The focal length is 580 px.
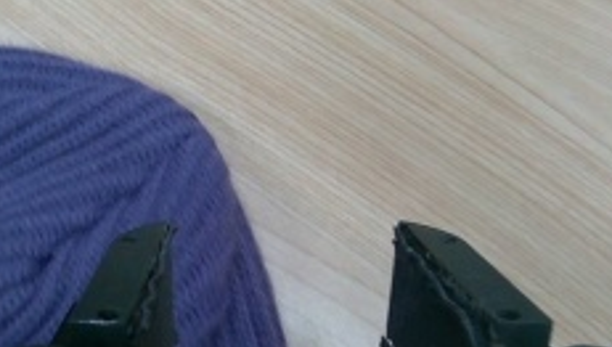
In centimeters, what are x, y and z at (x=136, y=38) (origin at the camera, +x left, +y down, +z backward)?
(5.6, -4.4, -18.9)

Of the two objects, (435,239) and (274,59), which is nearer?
(435,239)

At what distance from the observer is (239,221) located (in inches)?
6.50

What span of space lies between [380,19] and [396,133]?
43 millimetres

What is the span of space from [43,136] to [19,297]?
0.05 m

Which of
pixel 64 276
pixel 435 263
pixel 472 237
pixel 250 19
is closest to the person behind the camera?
pixel 435 263

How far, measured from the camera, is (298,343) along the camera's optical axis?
15.4 centimetres

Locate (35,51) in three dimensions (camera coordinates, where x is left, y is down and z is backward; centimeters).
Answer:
(8.6, -3.9, -17.8)

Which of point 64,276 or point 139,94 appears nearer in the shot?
point 64,276

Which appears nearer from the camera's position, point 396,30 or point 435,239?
point 435,239

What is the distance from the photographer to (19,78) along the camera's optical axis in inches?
6.77

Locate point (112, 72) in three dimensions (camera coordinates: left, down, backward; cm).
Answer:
(6.1, -3.2, -17.8)

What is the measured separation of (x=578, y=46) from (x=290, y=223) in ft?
0.39

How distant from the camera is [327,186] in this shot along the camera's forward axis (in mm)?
175

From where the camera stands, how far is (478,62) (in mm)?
201

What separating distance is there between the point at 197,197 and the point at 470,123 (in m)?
0.09

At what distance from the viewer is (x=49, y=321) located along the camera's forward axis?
0.14m

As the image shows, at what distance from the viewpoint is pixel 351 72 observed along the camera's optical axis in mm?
193

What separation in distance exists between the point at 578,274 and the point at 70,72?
0.16 meters

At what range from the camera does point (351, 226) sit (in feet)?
0.56

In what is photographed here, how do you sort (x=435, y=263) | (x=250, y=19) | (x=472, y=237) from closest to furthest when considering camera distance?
(x=435, y=263) → (x=472, y=237) → (x=250, y=19)

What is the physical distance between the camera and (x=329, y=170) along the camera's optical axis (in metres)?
0.18
